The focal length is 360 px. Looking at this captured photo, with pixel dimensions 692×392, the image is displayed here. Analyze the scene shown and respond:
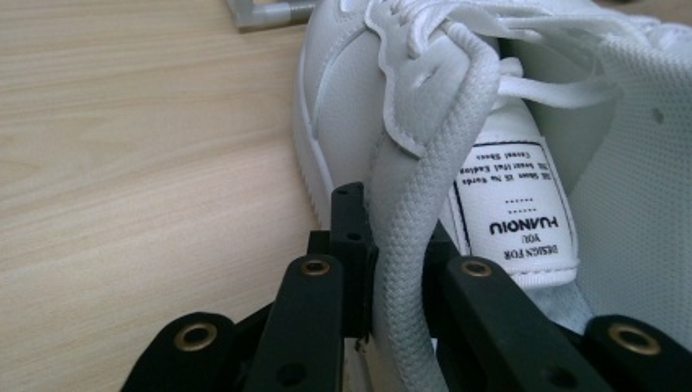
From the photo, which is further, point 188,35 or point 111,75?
point 188,35

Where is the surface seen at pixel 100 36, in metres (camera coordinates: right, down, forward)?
(-0.148, -0.096, 0.212)

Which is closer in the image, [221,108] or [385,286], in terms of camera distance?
[385,286]

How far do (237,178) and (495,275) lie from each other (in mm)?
142

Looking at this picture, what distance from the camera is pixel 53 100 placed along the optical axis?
0.185 metres

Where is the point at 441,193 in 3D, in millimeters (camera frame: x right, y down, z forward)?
(20, -1, 73)

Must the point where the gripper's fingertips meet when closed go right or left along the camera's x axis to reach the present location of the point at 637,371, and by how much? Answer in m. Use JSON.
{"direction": "right", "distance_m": 0.030}

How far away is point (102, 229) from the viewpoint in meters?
0.156

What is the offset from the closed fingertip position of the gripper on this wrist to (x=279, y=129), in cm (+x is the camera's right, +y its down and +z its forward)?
(-4.7, -4.5, 8.5)

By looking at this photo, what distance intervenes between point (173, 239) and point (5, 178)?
83 millimetres

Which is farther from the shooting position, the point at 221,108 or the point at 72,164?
the point at 221,108

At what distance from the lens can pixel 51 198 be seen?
0.160m

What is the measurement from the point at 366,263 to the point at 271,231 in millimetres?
101

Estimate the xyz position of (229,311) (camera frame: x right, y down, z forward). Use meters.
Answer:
(-0.049, 0.048, 0.148)

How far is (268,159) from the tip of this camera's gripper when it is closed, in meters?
0.094

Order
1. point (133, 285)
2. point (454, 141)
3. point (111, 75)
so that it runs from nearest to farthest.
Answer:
point (454, 141), point (133, 285), point (111, 75)

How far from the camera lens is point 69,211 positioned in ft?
0.518

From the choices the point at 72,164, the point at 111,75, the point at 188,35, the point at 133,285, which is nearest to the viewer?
the point at 133,285

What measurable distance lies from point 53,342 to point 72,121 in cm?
10.9

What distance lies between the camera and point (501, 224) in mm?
90

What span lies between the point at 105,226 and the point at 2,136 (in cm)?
7.4

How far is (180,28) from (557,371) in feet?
0.852

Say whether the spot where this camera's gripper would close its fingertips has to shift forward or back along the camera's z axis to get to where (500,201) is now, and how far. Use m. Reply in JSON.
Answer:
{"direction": "back", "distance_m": 0.021}

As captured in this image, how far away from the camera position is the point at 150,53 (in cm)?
21.2

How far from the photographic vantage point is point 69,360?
13.1cm

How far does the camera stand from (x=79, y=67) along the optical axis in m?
0.198

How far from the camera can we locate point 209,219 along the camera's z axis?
0.546 feet
